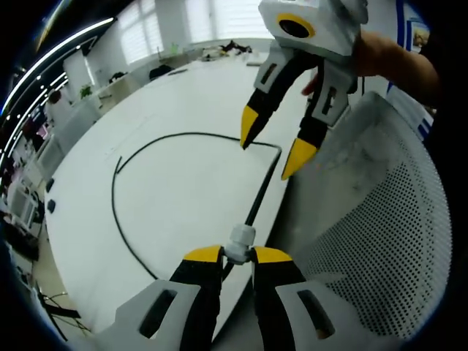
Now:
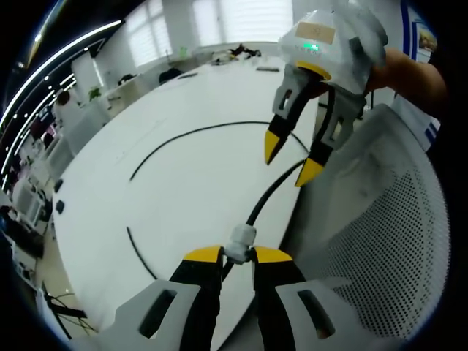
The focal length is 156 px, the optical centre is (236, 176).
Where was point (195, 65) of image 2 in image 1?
[186, 62]
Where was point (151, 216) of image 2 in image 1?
[141, 213]
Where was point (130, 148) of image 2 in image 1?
[120, 146]
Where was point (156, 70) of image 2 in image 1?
[146, 67]
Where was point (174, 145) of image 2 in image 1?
[163, 142]
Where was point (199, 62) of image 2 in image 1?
[190, 59]
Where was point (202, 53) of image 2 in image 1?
[193, 50]
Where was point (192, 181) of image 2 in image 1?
[181, 177]
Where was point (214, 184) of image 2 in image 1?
[203, 180]
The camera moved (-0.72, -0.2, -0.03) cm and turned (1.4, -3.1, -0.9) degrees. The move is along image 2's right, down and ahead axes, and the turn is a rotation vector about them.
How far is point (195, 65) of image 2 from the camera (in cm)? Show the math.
Match in image 1: (186, 62)
Lens distortion: too large to triangulate
Estimated depth ~ 184.5 cm
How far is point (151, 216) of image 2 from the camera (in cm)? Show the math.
Match in image 1: (141, 213)
Lens distortion: too large to triangulate
Estimated depth ~ 30.4 cm
